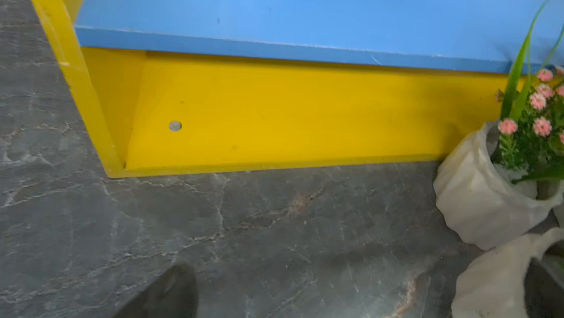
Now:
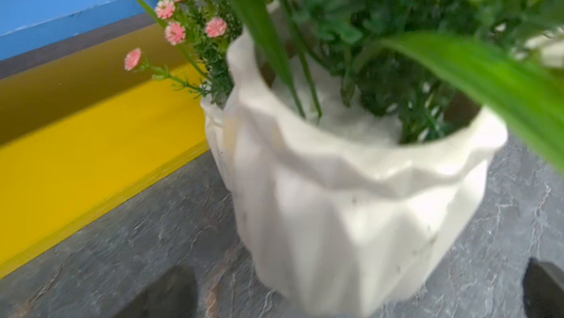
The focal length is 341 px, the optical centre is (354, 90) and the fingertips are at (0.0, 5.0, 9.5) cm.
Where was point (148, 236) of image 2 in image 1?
[378, 202]
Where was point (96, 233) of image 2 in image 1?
[347, 176]
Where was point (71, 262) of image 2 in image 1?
[331, 186]
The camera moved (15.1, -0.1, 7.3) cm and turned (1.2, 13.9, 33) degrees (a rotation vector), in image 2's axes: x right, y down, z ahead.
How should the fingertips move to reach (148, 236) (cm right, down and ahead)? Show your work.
Match in image 1: (378, 202)
Lens distortion: small
Without the rotation = (378, 202) rotated by (-1.2, -13.9, -33) degrees = (359, 200)
Shift in x = 359 − 148 = 211 px
Pixels from centre = 359 − 354 = 5 px
Depth = (focal length × move right − pixels from centre × move ahead) / shift = (341 × 15.1 − 5 × 7.3) / 211 = (5149.1 − 36.5) / 211 = 5112.6 / 211 = 24.2 cm
Right of the camera ≈ -14.7 cm
Down from the camera ≈ 9.7 cm
From the fingertips = (right, down, depth) − fingertips = (-14.7, 9.7, 24.2) − (0.0, 5.0, 9.5) = (-14.7, 4.7, 14.7) cm
Would closing now pinch that exact spot? no
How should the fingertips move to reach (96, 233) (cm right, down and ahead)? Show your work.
Match in image 1: (347, 176)
Lens distortion: small
Without the rotation = (347, 176) rotated by (-1.2, -13.9, -33) degrees = (319, 198)
Shift in x = 319 − 96 = 223 px
Pixels from centre = 319 − 354 = -35 px
Depth = (focal length × move right − pixels from centre × move ahead) / shift = (341 × 15.1 − (-35) × 7.3) / 223 = (5149.1 − (-255.5)) / 223 = 5404.6 / 223 = 24.2 cm
Right of the camera ≈ -18.3 cm
Down from the camera ≈ 9.5 cm
From the fingertips = (right, down, depth) − fingertips = (-18.3, 9.5, 24.2) − (0.0, 5.0, 9.5) = (-18.3, 4.5, 14.7) cm
Would closing now pinch that exact spot? no
